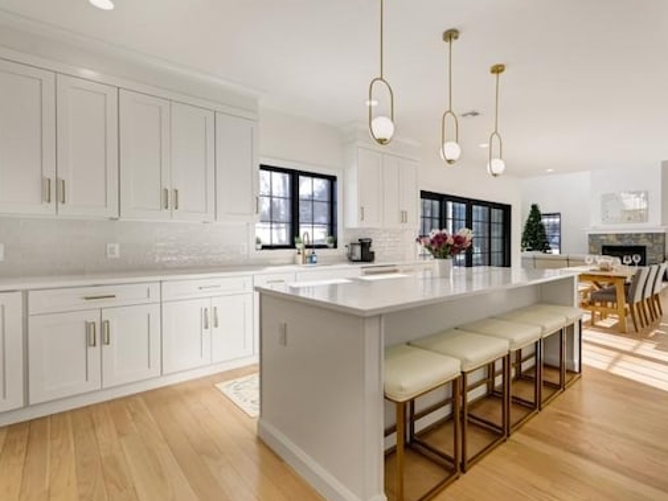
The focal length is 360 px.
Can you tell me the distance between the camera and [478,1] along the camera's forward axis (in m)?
2.29

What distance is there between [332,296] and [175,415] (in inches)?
64.0

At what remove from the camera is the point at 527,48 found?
2836mm

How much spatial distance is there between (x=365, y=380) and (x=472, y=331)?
3.71 ft

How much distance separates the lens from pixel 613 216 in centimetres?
1031

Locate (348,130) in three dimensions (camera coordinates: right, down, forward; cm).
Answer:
(21, -161, 486)

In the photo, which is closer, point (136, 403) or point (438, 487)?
point (438, 487)

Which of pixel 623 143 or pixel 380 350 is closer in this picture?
pixel 380 350

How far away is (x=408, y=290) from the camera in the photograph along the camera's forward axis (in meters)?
2.13

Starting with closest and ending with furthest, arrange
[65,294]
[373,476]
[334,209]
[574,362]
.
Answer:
[373,476], [65,294], [574,362], [334,209]

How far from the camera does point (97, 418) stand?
8.67 ft

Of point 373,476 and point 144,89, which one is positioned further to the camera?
point 144,89

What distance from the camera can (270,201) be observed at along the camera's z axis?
4406 mm

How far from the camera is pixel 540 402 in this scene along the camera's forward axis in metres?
2.56

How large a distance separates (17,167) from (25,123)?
1.04 feet

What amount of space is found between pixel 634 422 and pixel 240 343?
10.4ft

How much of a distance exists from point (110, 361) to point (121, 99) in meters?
2.09

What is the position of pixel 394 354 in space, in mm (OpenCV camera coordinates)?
(332, 557, 1932)

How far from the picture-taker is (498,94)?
146 inches

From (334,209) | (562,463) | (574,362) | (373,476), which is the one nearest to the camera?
(373,476)

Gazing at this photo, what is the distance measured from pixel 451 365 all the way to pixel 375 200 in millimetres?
3402

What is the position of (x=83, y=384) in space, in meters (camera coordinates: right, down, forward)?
(-1.80, 0.97, 2.78)

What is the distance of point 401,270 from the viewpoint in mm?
4973
